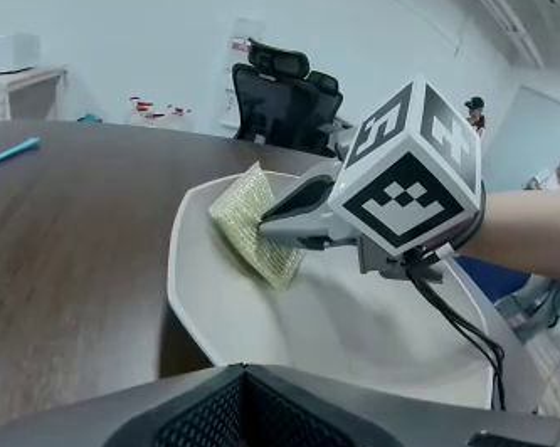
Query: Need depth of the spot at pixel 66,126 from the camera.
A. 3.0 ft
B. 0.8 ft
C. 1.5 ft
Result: C
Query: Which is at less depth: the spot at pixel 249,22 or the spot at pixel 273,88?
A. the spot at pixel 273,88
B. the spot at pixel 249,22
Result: A
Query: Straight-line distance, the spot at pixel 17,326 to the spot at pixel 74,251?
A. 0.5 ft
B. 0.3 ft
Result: B
